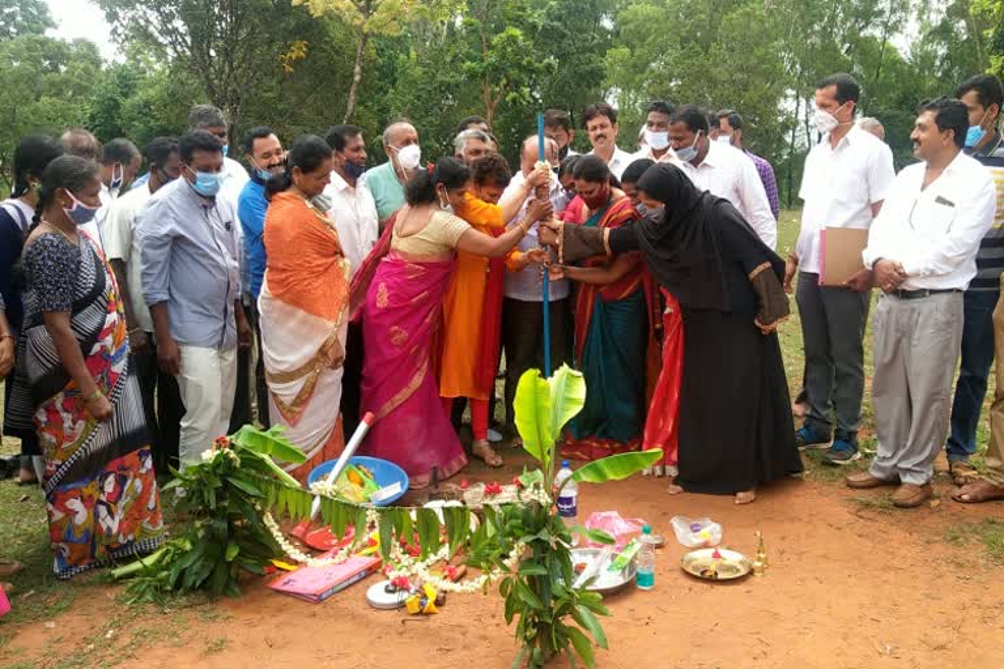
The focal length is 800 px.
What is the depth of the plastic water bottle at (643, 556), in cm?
383.4
